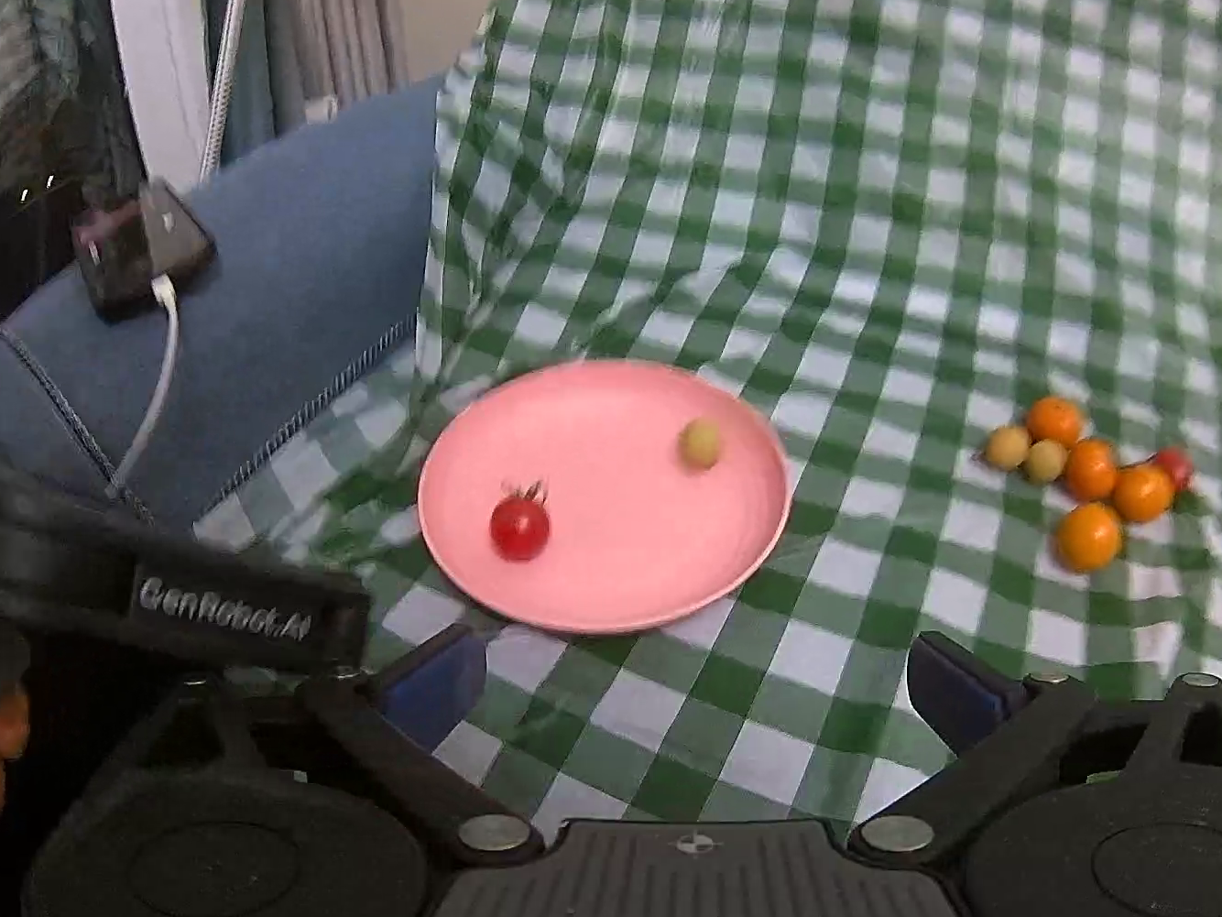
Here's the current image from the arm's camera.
**Give your best guess for how wide the red cherry tomato is.**
About 33 millimetres

**How far are the yellow-green fruit at (701, 442) and the blue cushion at (275, 300) from each other?**
About 266 millimetres

**What's the range from the camera to the blue cushion?**
About 331 millimetres

**Looking at this photo, what's the depth of the red cherry tomato?**
About 334 millimetres

**which is deeper the pink plate or the yellow-green fruit**
The yellow-green fruit

